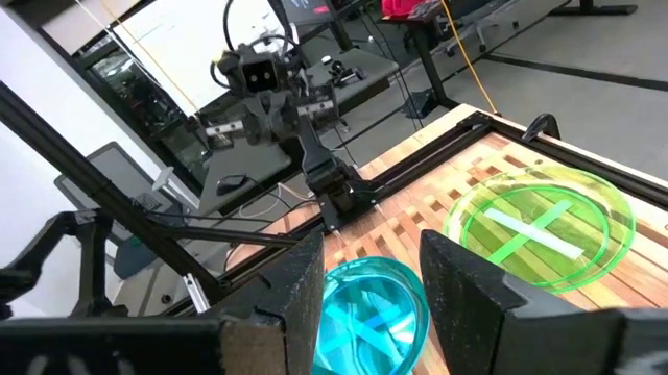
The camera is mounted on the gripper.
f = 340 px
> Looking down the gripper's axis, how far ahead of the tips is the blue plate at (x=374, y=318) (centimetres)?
17.8
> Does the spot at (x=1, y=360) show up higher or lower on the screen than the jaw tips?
Lower.
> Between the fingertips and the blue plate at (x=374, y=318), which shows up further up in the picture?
The fingertips.
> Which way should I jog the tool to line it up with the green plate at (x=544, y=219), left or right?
right
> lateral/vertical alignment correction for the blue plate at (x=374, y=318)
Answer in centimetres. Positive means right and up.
+2.4, -18.6
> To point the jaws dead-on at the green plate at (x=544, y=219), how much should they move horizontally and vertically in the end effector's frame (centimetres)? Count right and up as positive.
+18.8, -8.6
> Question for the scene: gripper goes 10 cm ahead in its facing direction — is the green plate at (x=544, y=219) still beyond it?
Yes.
